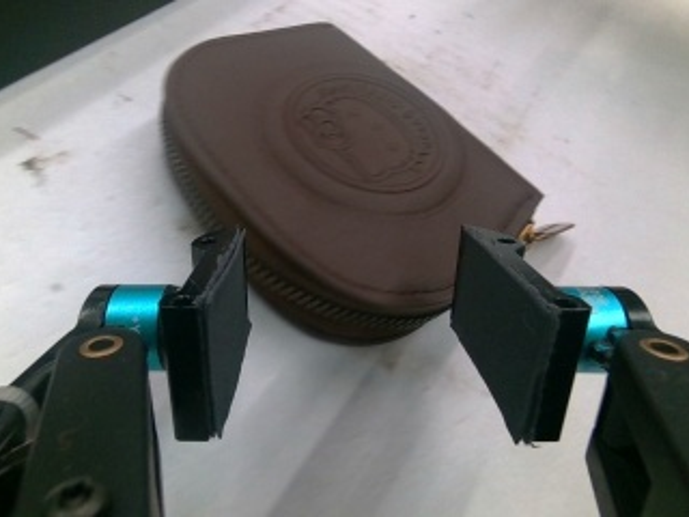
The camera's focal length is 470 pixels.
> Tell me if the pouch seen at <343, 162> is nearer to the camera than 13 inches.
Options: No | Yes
Yes
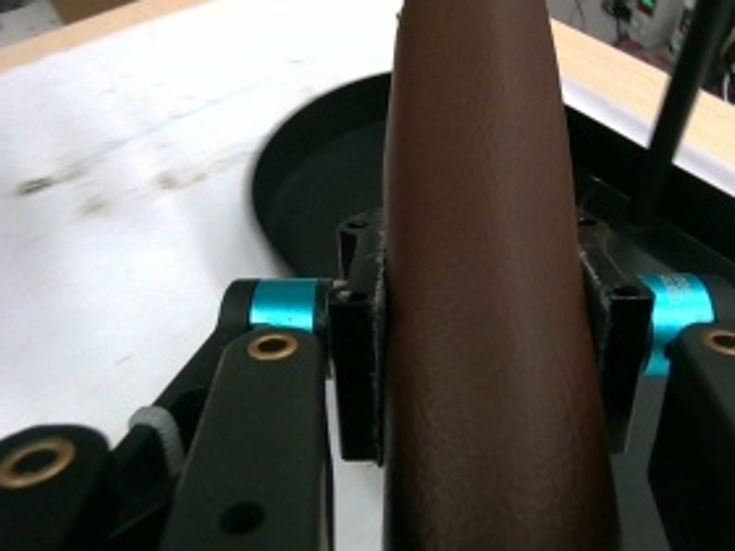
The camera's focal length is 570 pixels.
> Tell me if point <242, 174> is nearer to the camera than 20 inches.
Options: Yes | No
Yes
